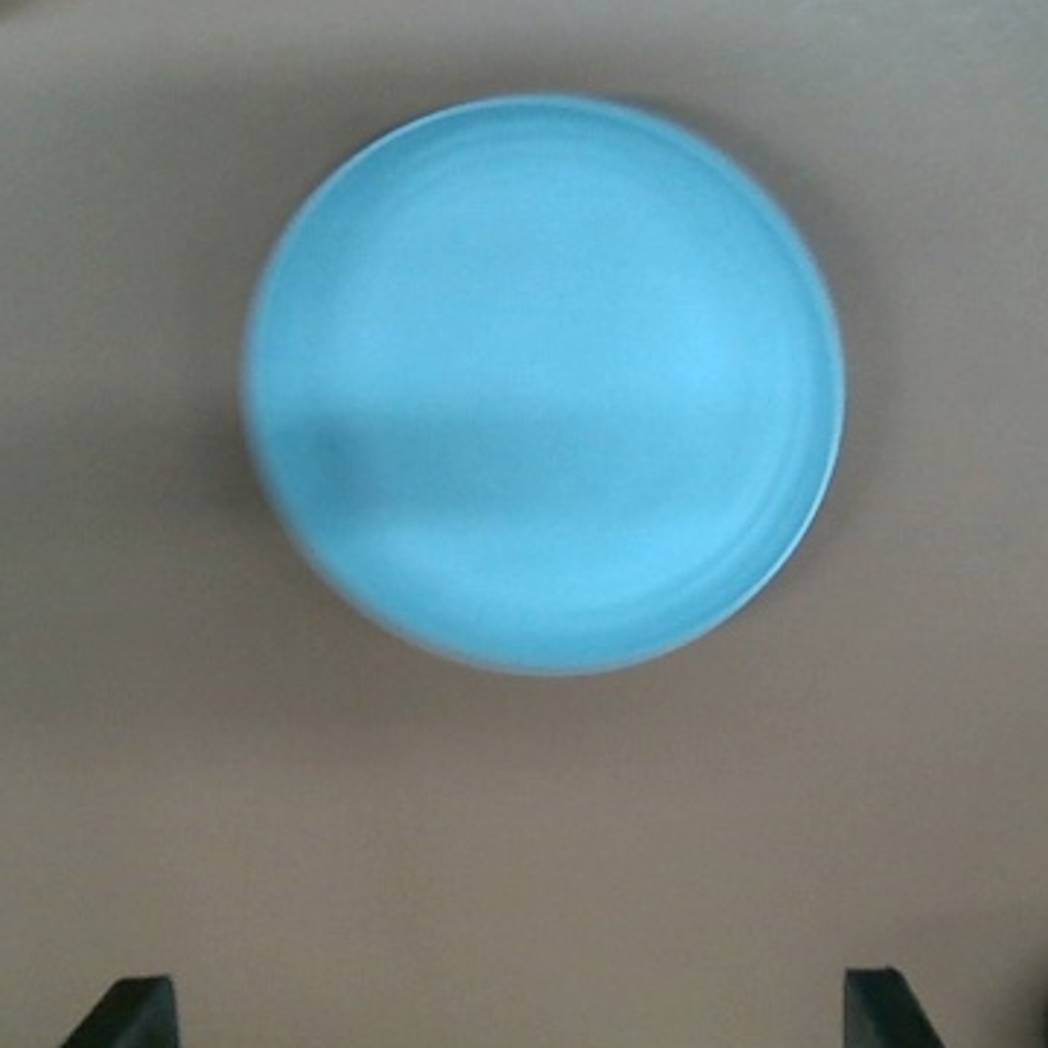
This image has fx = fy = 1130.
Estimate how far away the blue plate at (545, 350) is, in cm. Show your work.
Real size ≈ 20.4 cm
Opposite edges: (245, 384), (842, 384)
Apparent size = 842 - 245 = 597 px
Depth = focal length * real size / apparent size = 1130 * 20.4 / 597 = 38.6 cm
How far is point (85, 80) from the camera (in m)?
0.360
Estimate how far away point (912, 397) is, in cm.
38.8
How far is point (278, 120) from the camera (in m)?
0.362
